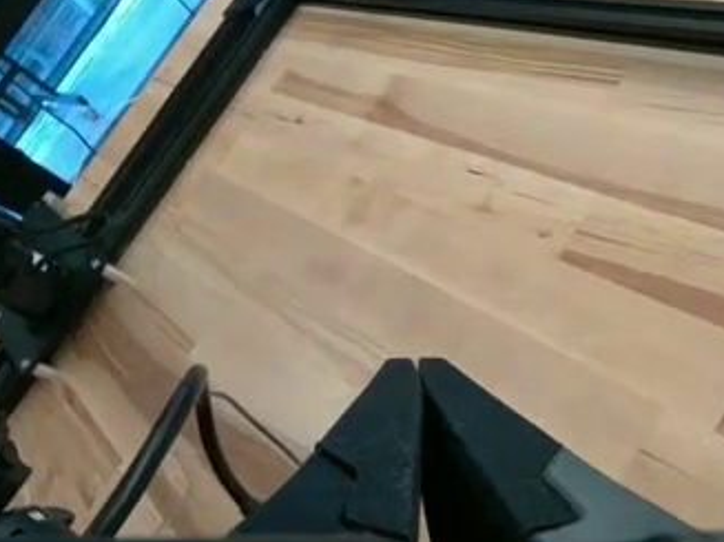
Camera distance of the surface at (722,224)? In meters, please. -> Somewhere near 0.345 m.
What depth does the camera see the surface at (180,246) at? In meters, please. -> It's roughly 0.614 m from the lens.
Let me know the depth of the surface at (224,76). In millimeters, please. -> Roughly 680 mm.
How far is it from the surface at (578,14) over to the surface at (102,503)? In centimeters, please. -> roughly 46.6 cm
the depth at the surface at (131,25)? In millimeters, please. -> The surface at (131,25) sits about 3165 mm away.
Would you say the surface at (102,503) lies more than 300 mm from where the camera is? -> Yes.
